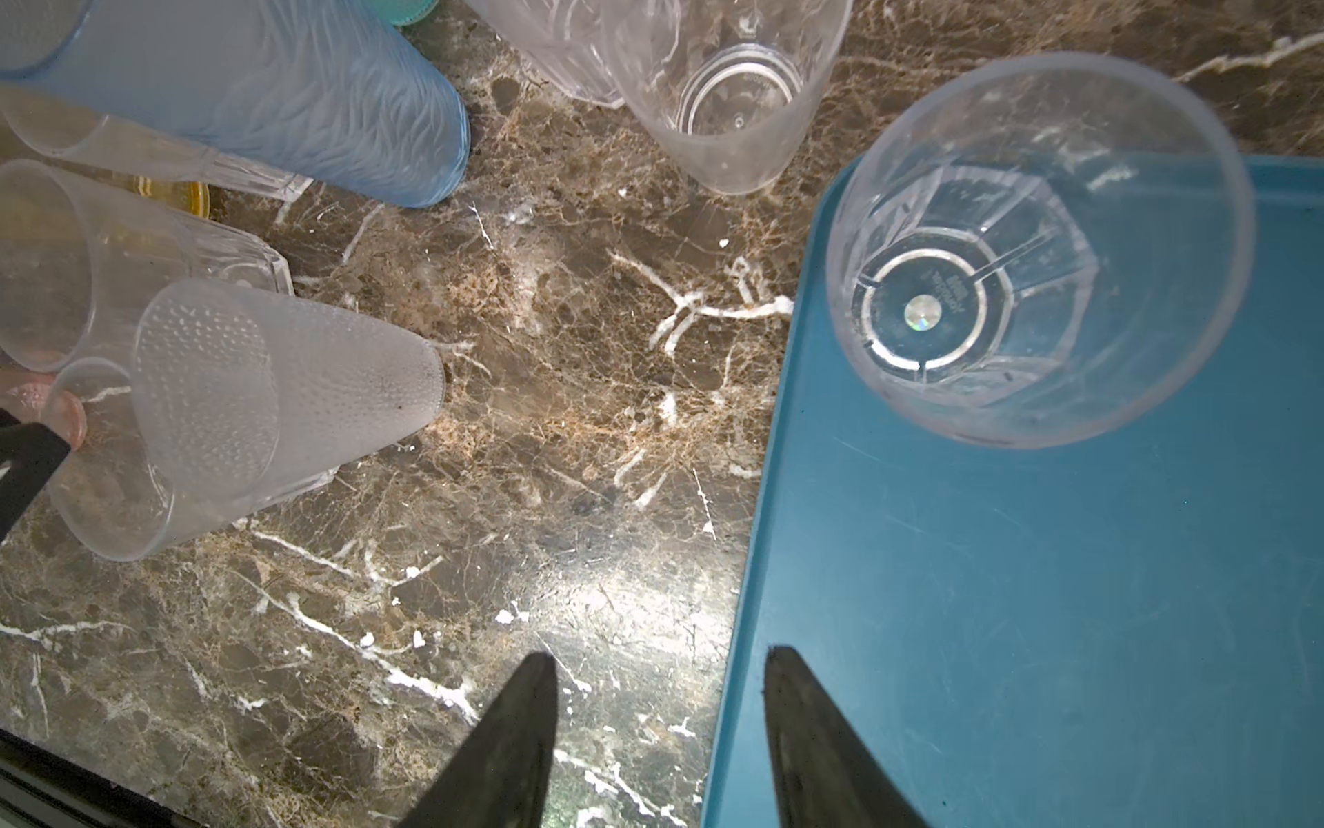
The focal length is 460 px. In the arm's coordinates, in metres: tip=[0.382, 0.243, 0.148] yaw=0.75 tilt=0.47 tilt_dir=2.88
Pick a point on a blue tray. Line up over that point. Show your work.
Blue tray: pixel (1055, 616)
Where the gripper would land: (734, 503)
Gap right in the picture ≈ 0.132 m
Gap up in the picture ≈ -0.033 m
Picture right, in the arm's axes = (cos(yaw), sin(yaw)) = (cos(0.75), sin(0.75)) = (0.732, 0.682)
Picture up, in the arm's axes = (-sin(yaw), cos(yaw)) = (-0.682, 0.732)
Move = gap right × picture right + gap up × picture up = 0.132 × (0.732, 0.682) + (-0.033) × (-0.682, 0.732) = (0.119, 0.066) m
Goal = tip + move = (0.382, 0.243) + (0.119, 0.066) = (0.501, 0.309) m
Distance to move = √(0.119² + 0.066²) = 0.136 m
Lined up already (within 0.02 m)? 0.136 ≥ 0.02, so no
